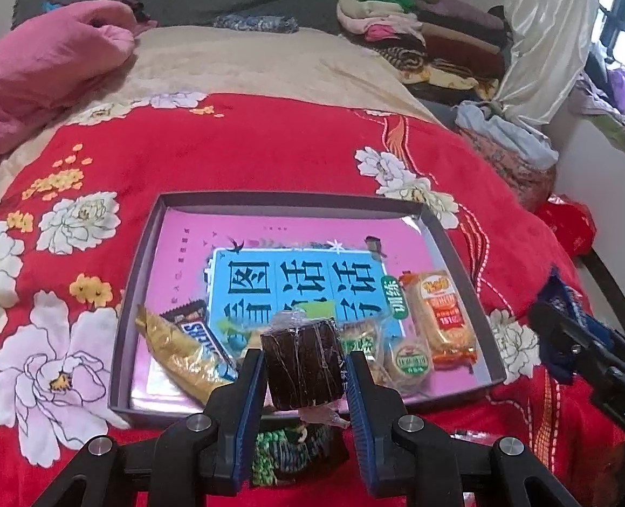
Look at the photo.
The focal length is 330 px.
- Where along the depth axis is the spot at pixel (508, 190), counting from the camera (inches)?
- 19.5 inches
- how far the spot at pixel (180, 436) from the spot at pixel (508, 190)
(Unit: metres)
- 0.586 metres
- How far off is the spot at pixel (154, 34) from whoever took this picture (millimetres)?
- 1204 millimetres
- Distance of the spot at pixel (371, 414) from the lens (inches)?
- 3.2 inches
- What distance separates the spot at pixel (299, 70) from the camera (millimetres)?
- 846 millimetres
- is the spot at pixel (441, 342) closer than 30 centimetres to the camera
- yep
